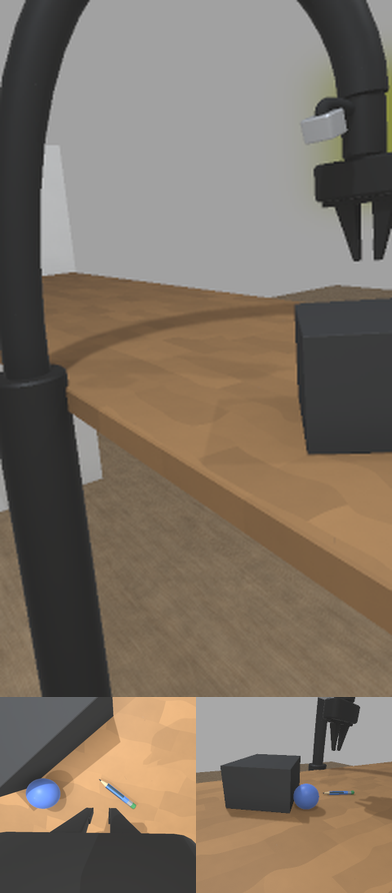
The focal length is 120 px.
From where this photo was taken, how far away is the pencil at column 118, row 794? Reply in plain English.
It's roughly 24.1 cm from the lens.
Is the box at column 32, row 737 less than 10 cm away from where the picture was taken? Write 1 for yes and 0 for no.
0
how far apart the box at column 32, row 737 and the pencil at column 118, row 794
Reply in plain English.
I get 16.2 cm.
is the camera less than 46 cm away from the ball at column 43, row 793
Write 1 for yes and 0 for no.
1
